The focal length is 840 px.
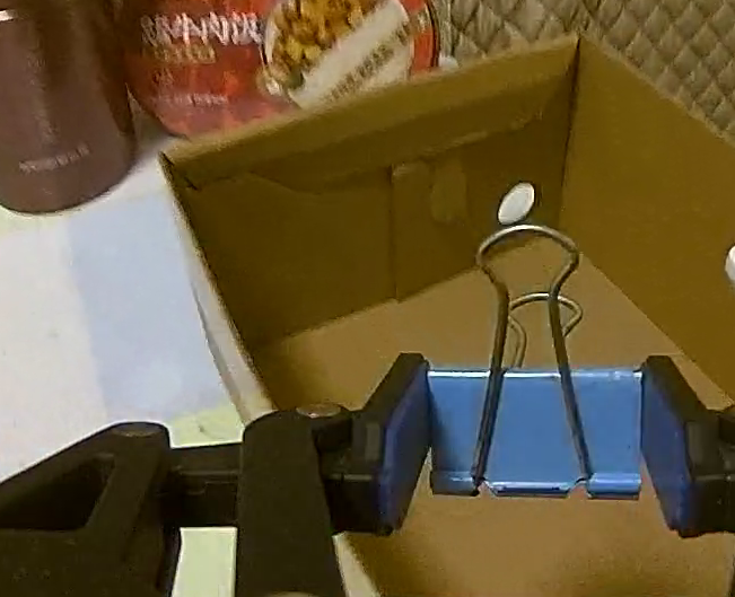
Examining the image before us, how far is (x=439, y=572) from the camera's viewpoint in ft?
1.099

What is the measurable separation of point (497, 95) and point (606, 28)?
36.5 centimetres

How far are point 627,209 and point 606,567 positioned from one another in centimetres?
18.0

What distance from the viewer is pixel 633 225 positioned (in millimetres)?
407

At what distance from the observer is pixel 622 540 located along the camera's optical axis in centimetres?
33.9

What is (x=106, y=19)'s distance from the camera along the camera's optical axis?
0.475 meters

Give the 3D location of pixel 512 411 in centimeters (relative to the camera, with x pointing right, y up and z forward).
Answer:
(2.5, -2.0, 14.6)

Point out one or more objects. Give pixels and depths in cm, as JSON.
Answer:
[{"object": "brown flask", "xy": [37, 52], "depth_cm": 44.3}, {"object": "red food tin", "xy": [286, 35], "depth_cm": 51.2}]

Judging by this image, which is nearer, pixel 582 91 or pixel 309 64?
pixel 582 91

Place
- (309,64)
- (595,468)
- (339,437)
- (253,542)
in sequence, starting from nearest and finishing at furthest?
(253,542)
(339,437)
(595,468)
(309,64)

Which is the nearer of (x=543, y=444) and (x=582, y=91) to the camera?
(x=543, y=444)

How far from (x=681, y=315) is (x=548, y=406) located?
28.2 centimetres

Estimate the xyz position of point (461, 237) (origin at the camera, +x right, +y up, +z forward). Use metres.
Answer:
(0.048, 0.032, 0.435)

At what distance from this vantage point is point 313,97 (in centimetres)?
53.2

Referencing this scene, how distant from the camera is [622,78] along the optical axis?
36.8cm

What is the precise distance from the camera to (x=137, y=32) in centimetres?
51.6

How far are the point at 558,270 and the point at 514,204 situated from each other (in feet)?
0.147

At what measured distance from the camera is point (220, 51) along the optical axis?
1.702 feet
